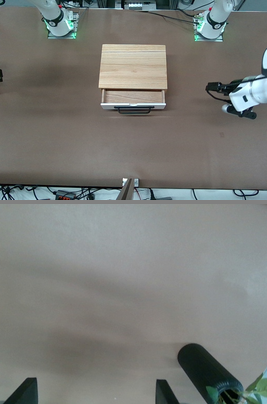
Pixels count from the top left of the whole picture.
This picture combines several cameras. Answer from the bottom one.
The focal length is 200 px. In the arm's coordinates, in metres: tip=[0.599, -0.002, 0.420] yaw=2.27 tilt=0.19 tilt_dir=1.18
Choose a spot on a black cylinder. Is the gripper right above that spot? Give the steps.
Black cylinder: pixel (206, 374)
Where the gripper would land: (92, 289)
Gap right in the picture ~ 0.278 m
Gap up in the picture ~ -0.200 m
Picture right, in the arm's axes = (cos(yaw), sin(yaw)) = (cos(2.27), sin(2.27)) = (-0.644, 0.765)
Picture up, in the arm's axes = (-sin(yaw), cos(yaw)) = (-0.765, -0.644)
Move = gap right * picture right + gap up * picture up = 0.278 * (-0.644, 0.765) + (-0.200) * (-0.765, -0.644) = (-0.026, 0.341) m
Goal = tip + move = (0.599, -0.002) + (-0.026, 0.341) = (0.573, 0.339) m
Distance to move = sqrt((-0.026)**2 + 0.341**2) = 0.342 m
Lined up (within 0.02 m)? 0.342 >= 0.02, so no
